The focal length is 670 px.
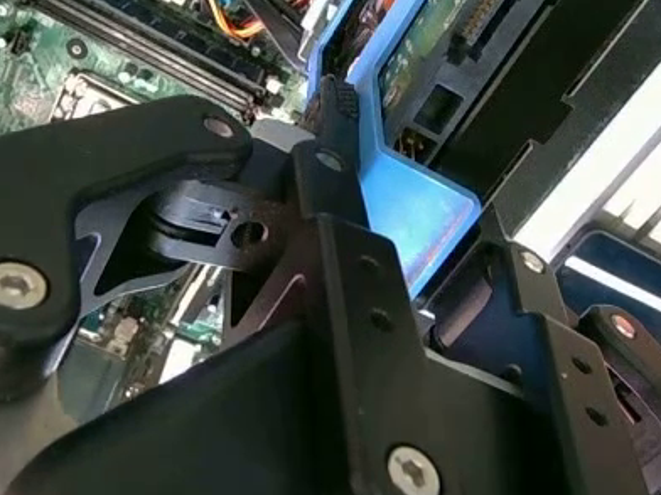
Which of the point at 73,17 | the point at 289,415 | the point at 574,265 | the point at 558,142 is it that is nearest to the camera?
the point at 289,415

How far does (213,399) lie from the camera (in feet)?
0.228

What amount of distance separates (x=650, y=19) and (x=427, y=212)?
0.123 meters

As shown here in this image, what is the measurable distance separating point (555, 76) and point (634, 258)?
1.154 feet

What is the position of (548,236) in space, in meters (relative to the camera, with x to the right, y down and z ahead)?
(0.147, -0.008, 0.447)

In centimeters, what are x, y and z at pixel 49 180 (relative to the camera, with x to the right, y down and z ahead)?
(-3.4, -0.8, 8.1)

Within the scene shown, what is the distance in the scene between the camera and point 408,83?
138 millimetres

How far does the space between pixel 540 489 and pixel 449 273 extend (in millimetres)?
60

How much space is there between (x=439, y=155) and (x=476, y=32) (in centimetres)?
2.7

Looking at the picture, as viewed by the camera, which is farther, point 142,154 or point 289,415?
point 142,154

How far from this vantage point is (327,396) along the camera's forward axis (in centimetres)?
7.1

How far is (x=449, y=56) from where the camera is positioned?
5.12 inches

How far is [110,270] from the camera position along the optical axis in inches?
3.93

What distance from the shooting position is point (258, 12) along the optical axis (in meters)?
0.300

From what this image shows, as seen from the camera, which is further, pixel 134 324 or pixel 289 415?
pixel 134 324

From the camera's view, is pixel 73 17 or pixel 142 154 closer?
pixel 142 154

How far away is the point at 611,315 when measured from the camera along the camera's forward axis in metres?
0.120

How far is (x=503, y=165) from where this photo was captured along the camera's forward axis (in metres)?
0.140

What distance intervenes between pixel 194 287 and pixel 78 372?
11.1 cm

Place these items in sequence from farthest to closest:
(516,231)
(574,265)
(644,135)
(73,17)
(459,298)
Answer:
(574,265)
(644,135)
(73,17)
(516,231)
(459,298)

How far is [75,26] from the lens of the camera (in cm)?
36.0

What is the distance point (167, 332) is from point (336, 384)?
353mm

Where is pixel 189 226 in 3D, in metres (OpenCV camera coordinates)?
(-0.022, -0.003, 0.105)
